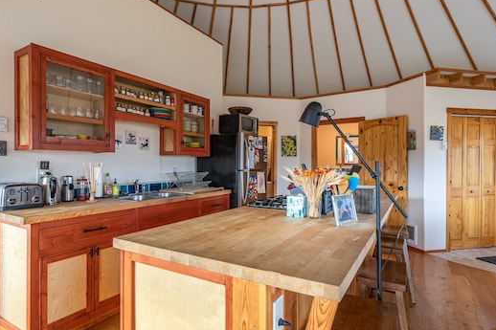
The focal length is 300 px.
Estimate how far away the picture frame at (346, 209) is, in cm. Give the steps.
Endpoints: (341, 194), (347, 224)
Real size ≈ 16.0 cm
Size in the image = √((347 - 341)² + (224 - 194)²) = 31 px
Distance from the camera = focal length · real size / size in the image = 300 · 16.0 / 31 = 154.8 cm
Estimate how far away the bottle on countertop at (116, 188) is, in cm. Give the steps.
Endpoints: (115, 178), (115, 197)
Real size ≈ 18.5 cm
Size in the image = 197 - 178 = 19 px
Distance from the camera = focal length · real size / size in the image = 300 · 18.5 / 19 = 292.1 cm
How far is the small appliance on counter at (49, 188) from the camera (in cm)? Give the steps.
Endpoints: (46, 172), (54, 204)
Real size ≈ 25.5 cm
Size in the image = √((54 - 46)² + (204 - 172)²) = 33 px
Distance from the camera = focal length · real size / size in the image = 300 · 25.5 / 33 = 231.8 cm
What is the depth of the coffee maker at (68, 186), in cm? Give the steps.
Endpoints: (67, 175), (67, 201)
Real size ≈ 22.1 cm
Size in the image = 201 - 175 = 26 px
Distance from the camera = focal length · real size / size in the image = 300 · 22.1 / 26 = 255.0 cm
